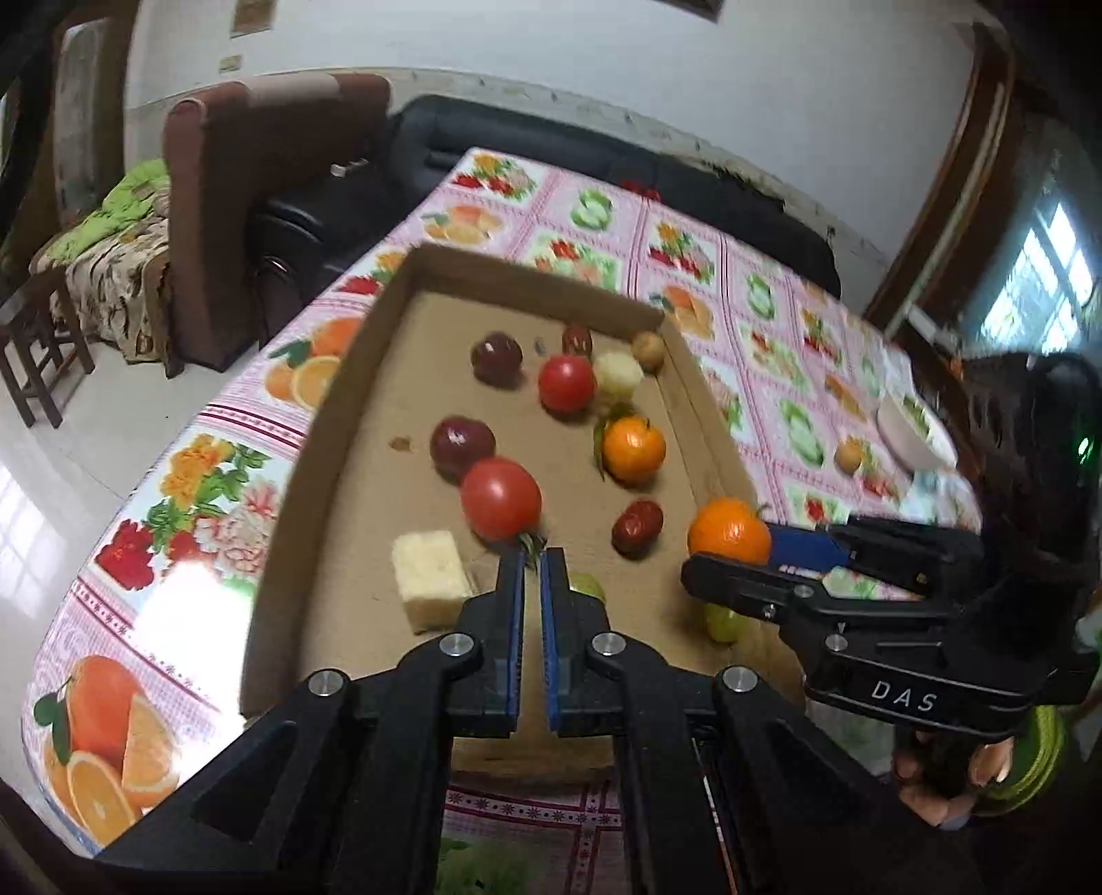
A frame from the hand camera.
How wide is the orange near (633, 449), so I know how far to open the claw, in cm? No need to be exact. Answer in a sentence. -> For the orange near (633, 449), the width is 3 cm.
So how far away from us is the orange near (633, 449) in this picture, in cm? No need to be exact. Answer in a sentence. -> The distance from the camera to the orange near (633, 449) is 21 cm.
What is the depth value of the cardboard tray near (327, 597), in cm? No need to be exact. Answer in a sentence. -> The depth of the cardboard tray near (327, 597) is 14 cm.
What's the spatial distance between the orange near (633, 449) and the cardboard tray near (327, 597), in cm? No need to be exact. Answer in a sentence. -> Measured point to point, the orange near (633, 449) and the cardboard tray near (327, 597) are 15 cm apart.
